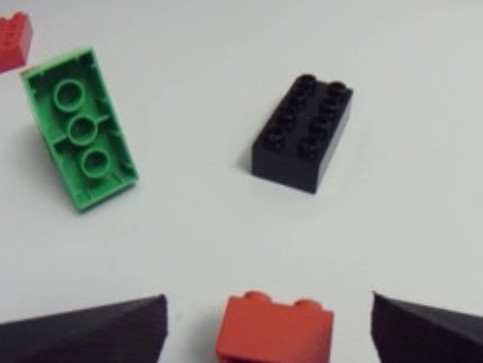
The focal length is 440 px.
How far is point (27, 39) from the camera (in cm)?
28.4
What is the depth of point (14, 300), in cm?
15.1
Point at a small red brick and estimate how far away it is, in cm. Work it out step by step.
Location: (273, 342)
Edge pixels: (219, 334), (328, 353)
Apparent size = √((328 - 219)² + (353 - 334)²) = 111 px
Actual size ≈ 3.1 cm
Distance from the camera = focal length × actual size / apparent size = 440 × 3.1 / 111 = 12.3 cm
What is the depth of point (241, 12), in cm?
32.5
